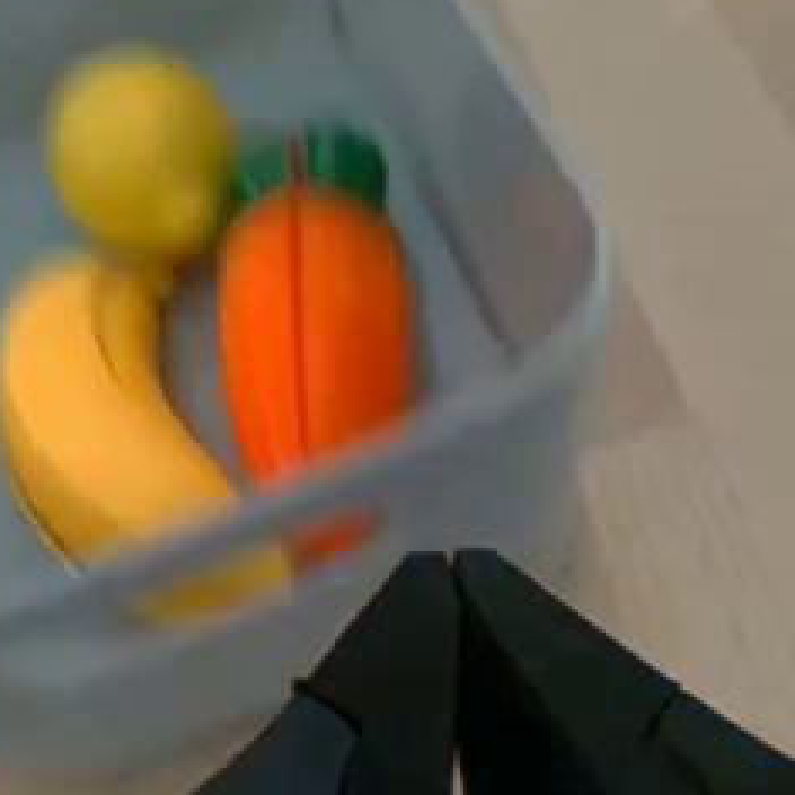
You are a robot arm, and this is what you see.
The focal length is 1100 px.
**Question:** If the banana were turned to face toward the carrot, which way would it face in the image, left or right?
**Answer:** Right.

**Question:** In a mirror-image copy of this photo, is the carrot to the right or left of the banana?
**Answer:** Left.

